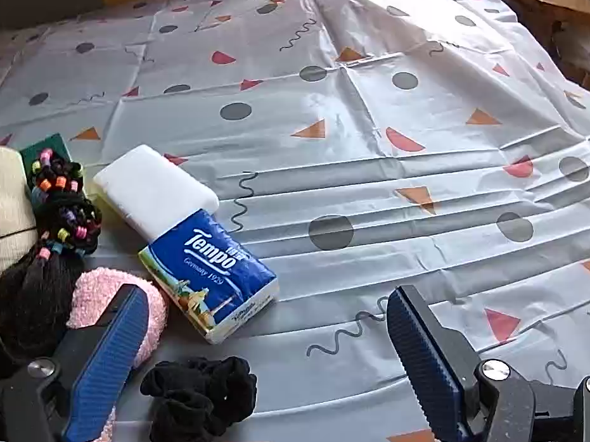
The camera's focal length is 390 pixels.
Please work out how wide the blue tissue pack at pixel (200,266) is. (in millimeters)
~52 millimeters

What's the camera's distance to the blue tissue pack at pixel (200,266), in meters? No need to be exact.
~0.22 meters

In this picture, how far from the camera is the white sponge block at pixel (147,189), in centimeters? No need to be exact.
~28 centimeters

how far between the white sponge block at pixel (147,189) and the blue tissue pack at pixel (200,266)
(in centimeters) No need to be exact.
~9 centimeters

